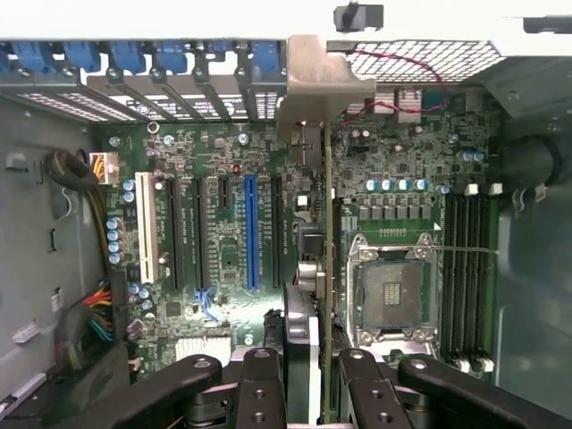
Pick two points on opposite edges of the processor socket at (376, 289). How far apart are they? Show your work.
Actual size ≈ 7.6 cm
Endpoints: (345, 290), (435, 288)
Apparent size = √((435 - 345)² + (290 - 288)²) = 90 px
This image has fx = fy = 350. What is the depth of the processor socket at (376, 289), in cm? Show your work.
Depth = focal length × actual size / apparent size = 350 × 7.6 / 90 = 29.6 cm
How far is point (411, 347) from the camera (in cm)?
29.1
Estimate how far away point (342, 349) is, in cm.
11.7
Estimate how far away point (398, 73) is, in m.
0.222
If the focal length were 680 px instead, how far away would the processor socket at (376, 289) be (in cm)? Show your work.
Depth = focal length × actual size / apparent size = 680 × 7.6 / 90 = 57.4 cm
